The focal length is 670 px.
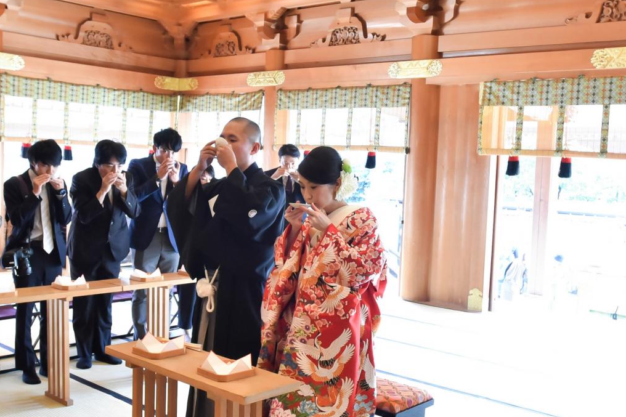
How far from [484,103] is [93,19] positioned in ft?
18.1

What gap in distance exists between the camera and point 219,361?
2791mm

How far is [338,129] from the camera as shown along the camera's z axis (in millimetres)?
8477

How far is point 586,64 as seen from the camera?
247 inches

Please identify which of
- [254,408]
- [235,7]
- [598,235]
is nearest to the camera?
[254,408]

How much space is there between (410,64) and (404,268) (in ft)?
7.72

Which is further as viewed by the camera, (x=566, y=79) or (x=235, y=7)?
(x=235, y=7)

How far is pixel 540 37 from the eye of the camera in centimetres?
670

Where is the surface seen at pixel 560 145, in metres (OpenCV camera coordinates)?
(2.50, -0.63, 6.63)

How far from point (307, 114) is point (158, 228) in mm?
3636

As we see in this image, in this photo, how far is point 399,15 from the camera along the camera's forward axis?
7.85 m

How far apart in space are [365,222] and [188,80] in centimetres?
767

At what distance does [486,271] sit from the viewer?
23.9 feet

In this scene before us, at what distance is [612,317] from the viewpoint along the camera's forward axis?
7190 millimetres

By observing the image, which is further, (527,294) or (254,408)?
(527,294)

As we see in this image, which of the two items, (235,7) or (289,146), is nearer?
(289,146)

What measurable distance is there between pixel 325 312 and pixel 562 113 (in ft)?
15.1

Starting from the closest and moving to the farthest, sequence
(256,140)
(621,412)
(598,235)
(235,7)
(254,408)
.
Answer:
(254,408) < (256,140) < (621,412) < (598,235) < (235,7)

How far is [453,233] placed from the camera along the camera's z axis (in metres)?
7.55

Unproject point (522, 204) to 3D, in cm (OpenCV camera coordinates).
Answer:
(245, -4, 769)

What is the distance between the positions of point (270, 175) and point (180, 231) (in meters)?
0.83

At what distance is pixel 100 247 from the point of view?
5.26m

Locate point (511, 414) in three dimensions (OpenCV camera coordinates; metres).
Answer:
(1.32, 1.36, 4.34)
